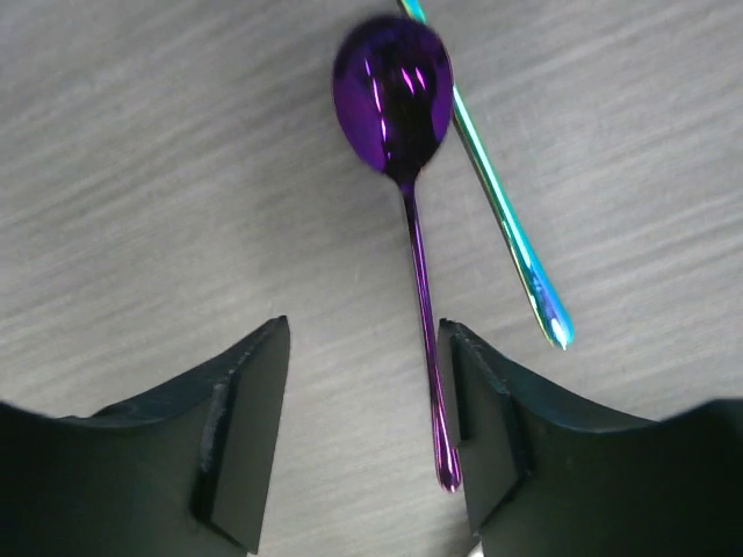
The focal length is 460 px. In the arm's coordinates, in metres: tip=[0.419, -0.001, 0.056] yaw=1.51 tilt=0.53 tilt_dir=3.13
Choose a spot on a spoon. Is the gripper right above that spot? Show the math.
Spoon: at (392, 81)
Spot straight below the gripper: (369, 287)
Error right in the picture ≈ 0.007 m
Error up in the picture ≈ 0.078 m
Picture right, in the arm's axes = (cos(yaw), sin(yaw)) = (cos(1.51), sin(1.51)) = (0.061, 0.998)
Picture up, in the arm's axes = (-sin(yaw), cos(yaw)) = (-0.998, 0.061)
Move = error right · picture right + error up · picture up = 0.007 · (0.061, 0.998) + 0.078 · (-0.998, 0.061) = (-0.077, 0.012) m
Target = tip + move = (0.419, -0.001) + (-0.077, 0.012) = (0.342, 0.011) m
Distance to move = √((-0.077)² + 0.012²) = 0.078 m
Lined up (within 0.02 m)? 0.078 ≥ 0.02, so no
